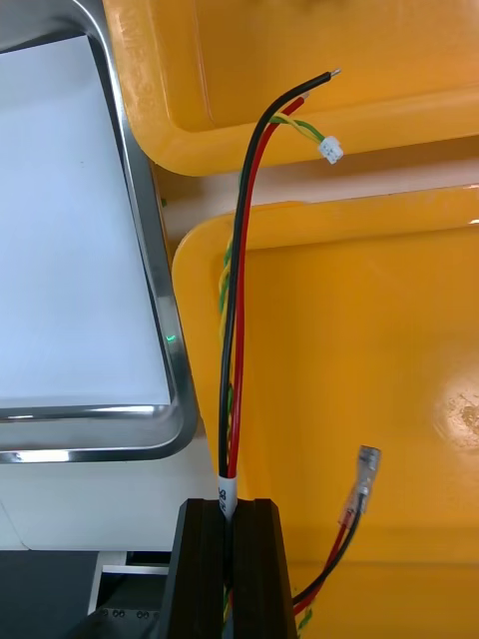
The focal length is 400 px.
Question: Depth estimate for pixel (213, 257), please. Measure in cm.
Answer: 15.9 cm

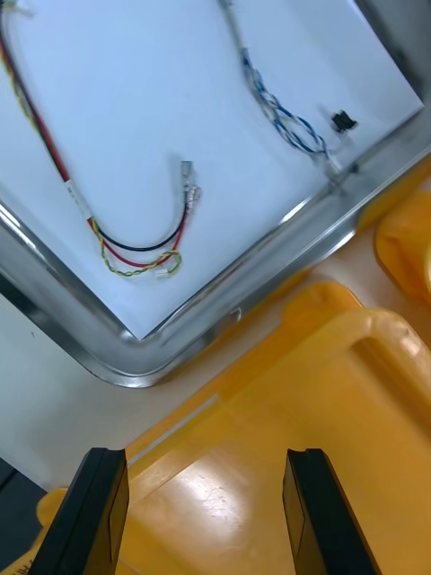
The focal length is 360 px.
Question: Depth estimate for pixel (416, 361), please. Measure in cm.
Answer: 16.4 cm

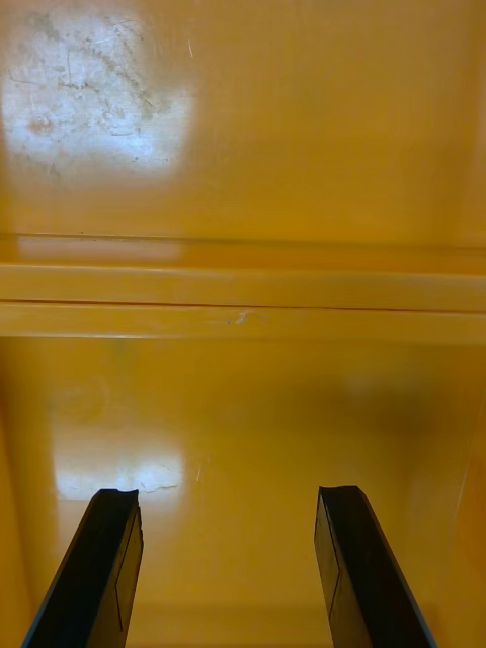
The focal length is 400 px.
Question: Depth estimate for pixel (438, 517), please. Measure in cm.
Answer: 27.2 cm

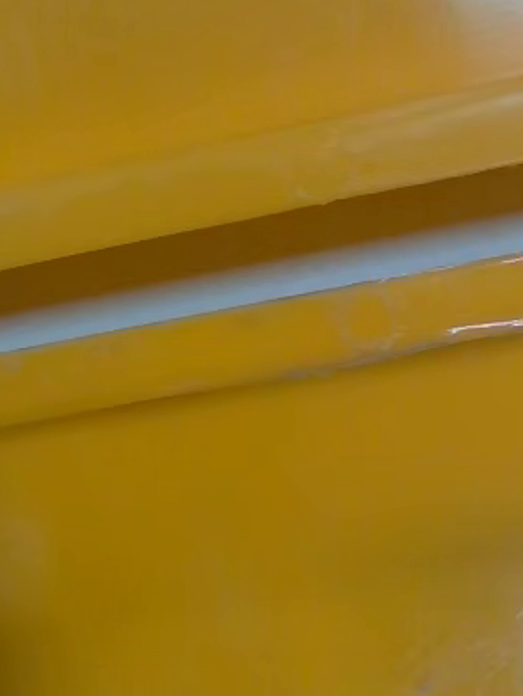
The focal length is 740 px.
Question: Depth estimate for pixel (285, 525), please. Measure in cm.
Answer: 22.4 cm

